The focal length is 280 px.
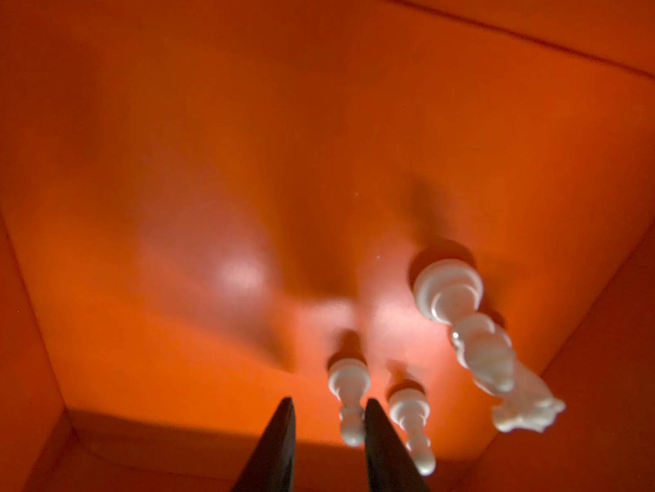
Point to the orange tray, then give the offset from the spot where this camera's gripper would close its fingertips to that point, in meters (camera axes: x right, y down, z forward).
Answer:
[238,169], offset (-0.023, -0.072, -0.019)

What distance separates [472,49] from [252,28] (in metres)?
0.049

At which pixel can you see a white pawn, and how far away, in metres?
[349,401], 0.090 metres

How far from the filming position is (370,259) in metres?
0.084

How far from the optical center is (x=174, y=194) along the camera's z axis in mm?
77

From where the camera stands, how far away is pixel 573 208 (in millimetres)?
77

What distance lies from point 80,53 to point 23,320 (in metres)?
0.081

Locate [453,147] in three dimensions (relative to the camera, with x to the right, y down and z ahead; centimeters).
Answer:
(3.2, -2.3, 7.1)

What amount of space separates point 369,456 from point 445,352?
0.042 m

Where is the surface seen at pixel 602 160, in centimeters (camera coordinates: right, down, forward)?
(7.2, -2.1, 7.2)

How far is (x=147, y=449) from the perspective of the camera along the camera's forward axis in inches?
4.91

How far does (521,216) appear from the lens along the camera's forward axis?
3.09 inches

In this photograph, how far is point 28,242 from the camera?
3.25 inches

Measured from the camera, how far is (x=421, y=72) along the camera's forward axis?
0.213 ft

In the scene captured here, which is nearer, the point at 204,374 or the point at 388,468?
the point at 388,468

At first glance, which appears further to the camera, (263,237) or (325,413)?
(325,413)

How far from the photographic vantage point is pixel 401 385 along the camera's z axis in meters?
0.107

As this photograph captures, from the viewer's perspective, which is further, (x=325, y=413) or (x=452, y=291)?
(x=325, y=413)

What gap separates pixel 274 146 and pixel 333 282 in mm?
41
